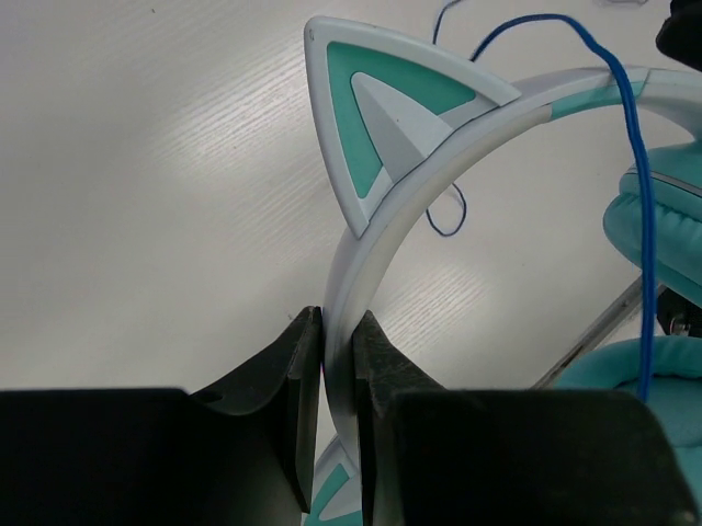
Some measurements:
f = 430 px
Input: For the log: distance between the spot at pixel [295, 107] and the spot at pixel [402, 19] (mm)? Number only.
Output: 120
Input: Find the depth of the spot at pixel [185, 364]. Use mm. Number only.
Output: 309
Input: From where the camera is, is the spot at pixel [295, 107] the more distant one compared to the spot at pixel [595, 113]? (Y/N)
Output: N.
